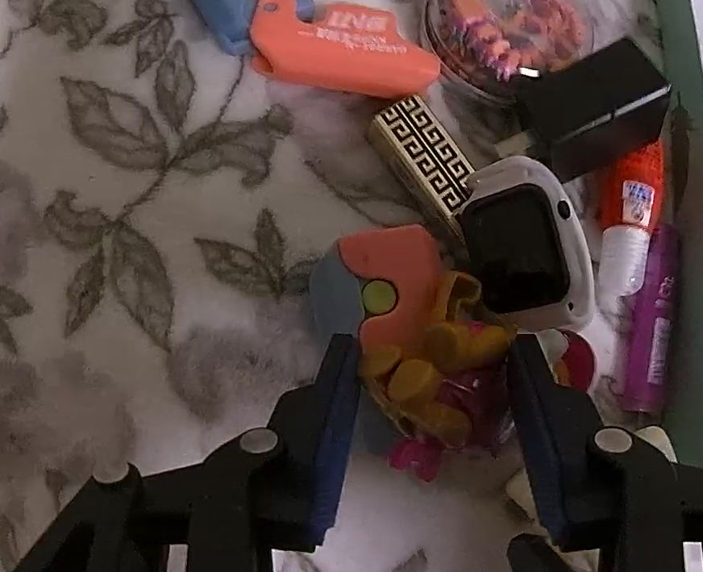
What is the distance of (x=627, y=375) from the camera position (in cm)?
17.3

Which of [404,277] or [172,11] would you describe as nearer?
[404,277]

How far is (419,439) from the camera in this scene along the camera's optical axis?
0.369 feet

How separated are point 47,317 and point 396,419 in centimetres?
12.6

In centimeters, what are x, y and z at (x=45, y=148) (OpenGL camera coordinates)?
(-12.0, 4.7, -15.9)

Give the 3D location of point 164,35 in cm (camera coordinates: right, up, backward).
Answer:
(-8.0, 9.7, -17.2)

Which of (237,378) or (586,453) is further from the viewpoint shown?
(237,378)

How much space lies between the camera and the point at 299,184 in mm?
171

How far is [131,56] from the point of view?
0.168 m

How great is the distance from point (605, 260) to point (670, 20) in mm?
151

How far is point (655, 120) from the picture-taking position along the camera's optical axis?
0.495ft

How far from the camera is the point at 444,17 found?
16.4 cm

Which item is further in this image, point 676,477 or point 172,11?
point 172,11

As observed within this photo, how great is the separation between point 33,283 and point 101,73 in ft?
0.275

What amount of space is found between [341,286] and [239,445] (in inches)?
2.97

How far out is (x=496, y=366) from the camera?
0.382 feet

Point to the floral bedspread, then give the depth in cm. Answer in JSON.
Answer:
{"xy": [27, 151], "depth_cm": 15.8}

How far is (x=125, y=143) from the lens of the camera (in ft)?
0.539
